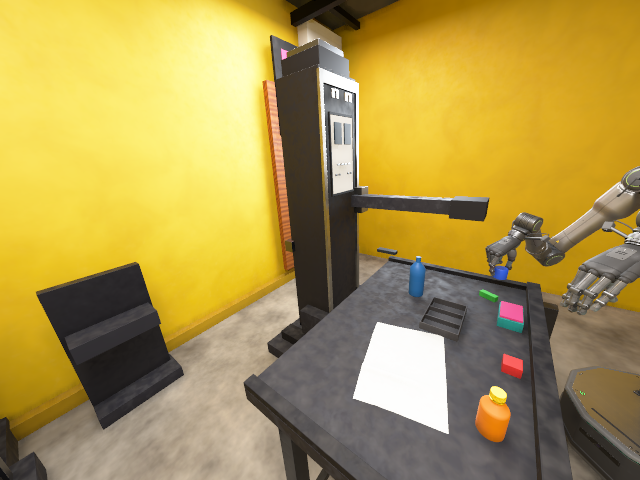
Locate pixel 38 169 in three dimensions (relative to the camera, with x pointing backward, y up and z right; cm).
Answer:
(-128.2, 38.1, -152.3)

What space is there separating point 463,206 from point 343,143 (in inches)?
30.25

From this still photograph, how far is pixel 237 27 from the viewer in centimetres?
200.5

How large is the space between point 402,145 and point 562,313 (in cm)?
223.8

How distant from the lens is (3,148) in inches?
46.64

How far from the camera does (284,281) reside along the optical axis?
9.347ft

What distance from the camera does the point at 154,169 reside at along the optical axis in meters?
1.698

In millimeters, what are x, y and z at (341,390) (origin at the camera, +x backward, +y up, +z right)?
(-737, -468, 67)

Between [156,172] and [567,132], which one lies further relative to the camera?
[567,132]

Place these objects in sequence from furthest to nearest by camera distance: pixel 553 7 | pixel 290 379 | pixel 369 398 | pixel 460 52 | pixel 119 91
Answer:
pixel 460 52, pixel 553 7, pixel 119 91, pixel 290 379, pixel 369 398

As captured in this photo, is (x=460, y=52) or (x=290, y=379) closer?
(x=290, y=379)

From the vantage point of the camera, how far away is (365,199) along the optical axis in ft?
5.254

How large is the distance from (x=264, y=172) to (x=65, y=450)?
2.319 m

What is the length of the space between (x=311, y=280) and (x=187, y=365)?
3.725 feet

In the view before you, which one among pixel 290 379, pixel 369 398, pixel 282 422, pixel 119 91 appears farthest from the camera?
pixel 119 91

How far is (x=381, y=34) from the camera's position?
8.614ft

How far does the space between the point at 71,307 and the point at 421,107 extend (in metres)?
3.317

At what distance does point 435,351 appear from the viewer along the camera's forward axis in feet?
2.820

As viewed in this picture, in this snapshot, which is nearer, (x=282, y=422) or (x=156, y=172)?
(x=282, y=422)

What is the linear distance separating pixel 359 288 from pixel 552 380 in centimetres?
77.8

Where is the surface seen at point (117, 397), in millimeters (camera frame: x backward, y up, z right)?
(-1467, -975, -1254)

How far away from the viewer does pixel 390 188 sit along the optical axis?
3.064 metres

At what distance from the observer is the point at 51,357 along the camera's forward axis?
4.705 ft
